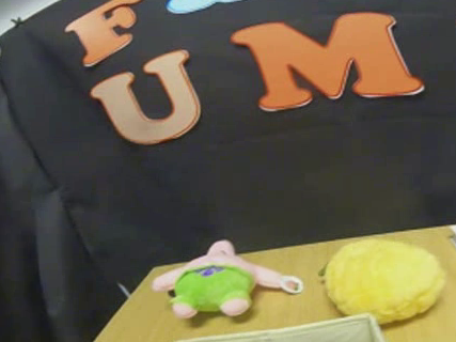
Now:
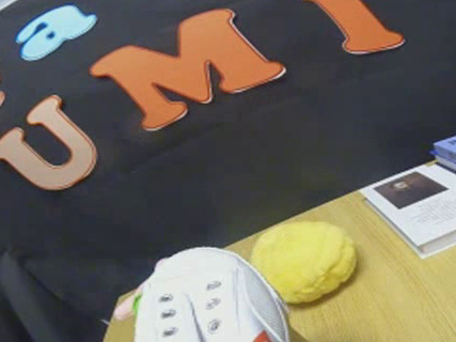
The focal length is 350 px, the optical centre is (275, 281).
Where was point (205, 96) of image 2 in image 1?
[335, 92]
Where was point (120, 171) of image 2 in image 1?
[213, 141]
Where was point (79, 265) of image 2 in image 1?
[129, 221]
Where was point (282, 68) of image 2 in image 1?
[420, 86]
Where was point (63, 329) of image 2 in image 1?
[76, 283]
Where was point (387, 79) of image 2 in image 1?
out of view
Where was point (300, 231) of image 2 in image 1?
[396, 250]
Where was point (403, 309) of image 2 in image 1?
out of view
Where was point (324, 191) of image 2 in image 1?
[408, 217]
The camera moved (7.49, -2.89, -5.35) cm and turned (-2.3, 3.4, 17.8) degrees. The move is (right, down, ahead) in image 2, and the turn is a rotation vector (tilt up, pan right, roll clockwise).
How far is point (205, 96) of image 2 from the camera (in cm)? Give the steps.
In image 1: (335, 92)
Lens distortion: too large to triangulate
Depth: about 63.6 cm
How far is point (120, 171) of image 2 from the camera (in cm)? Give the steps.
In image 1: (213, 141)
Lens distortion: too large to triangulate
Depth: about 72.8 cm
